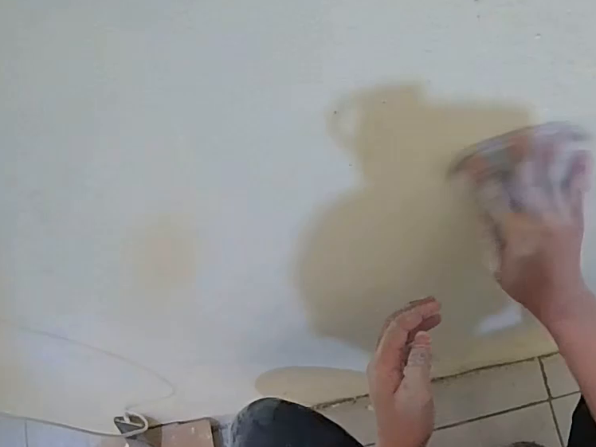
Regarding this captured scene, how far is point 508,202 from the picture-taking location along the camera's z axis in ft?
1.18

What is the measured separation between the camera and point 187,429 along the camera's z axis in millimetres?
995

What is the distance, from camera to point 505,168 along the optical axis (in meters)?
0.34

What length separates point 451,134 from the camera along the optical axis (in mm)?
317

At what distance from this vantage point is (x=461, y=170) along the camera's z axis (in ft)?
1.17

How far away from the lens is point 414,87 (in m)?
0.28

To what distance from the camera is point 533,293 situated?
1.220 ft
